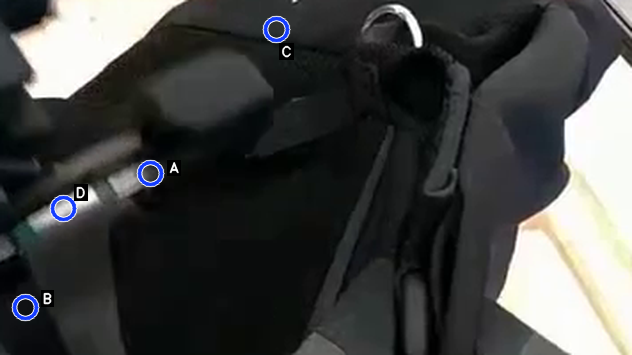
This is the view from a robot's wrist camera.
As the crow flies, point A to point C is 5.8 centimeters.
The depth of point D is 14.9 centimeters.
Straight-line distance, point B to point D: 2.6 centimeters.
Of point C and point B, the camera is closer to point B.
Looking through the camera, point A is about 16.4 centimeters away.
